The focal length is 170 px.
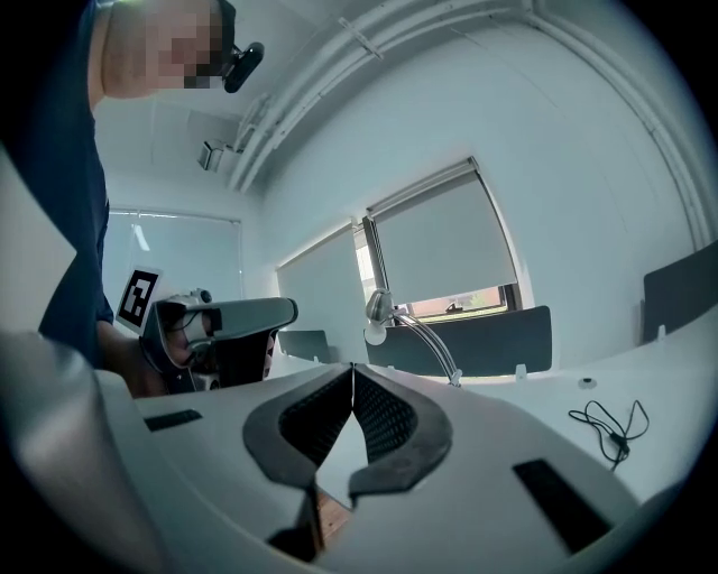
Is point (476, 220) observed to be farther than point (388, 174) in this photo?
No

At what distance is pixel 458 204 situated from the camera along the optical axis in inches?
31.32

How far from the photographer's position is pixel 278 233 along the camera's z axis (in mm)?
1675

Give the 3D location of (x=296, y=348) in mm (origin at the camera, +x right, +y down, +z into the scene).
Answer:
(-527, 560, 1374)

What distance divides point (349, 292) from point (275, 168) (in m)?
1.972

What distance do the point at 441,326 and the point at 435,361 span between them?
0.155 meters

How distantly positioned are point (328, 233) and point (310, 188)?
453 millimetres

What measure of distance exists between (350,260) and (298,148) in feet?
4.805

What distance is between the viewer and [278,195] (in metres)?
1.716

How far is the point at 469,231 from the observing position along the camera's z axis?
2.522ft

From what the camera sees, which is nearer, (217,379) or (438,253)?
(217,379)

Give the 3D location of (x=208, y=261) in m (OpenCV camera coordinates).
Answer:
(-1.625, -0.241, 1.485)

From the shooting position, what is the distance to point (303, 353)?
1.313m

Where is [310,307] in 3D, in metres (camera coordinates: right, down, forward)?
(-0.437, 0.222, 1.528)

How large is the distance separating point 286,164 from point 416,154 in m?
1.598

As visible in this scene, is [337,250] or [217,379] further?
[337,250]

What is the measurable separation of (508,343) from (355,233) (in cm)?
109.3

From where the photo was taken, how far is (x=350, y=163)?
1.070 meters

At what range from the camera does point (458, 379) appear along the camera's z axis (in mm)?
239

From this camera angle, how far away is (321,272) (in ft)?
4.634

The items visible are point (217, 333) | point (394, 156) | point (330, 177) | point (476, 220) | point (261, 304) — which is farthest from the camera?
point (330, 177)

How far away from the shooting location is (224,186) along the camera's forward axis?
165.8 cm

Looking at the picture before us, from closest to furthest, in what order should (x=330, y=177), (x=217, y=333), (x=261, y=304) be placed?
(x=217, y=333)
(x=261, y=304)
(x=330, y=177)
